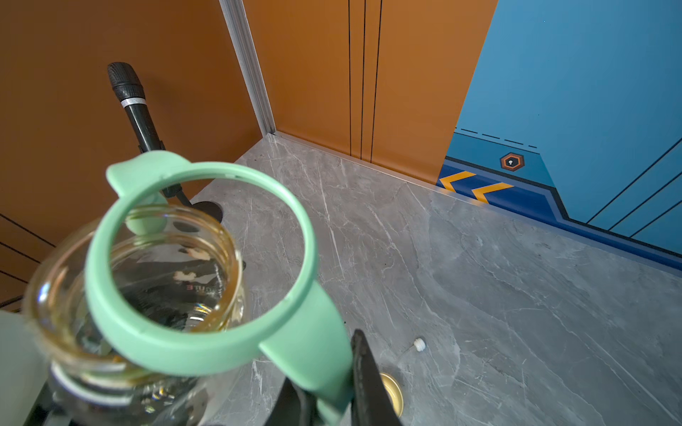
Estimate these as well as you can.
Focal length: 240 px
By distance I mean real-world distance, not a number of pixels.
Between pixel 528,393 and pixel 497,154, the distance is 43 centimeters.
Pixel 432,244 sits 54 centimeters from the camera.
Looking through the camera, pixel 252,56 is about 73 centimeters away.
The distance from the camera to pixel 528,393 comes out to 37 centimeters.
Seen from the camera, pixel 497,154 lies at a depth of 55 centimeters.
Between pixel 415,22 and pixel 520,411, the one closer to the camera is pixel 520,411.
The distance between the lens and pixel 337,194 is 66 centimeters.
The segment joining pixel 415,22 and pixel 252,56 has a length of 49 centimeters.
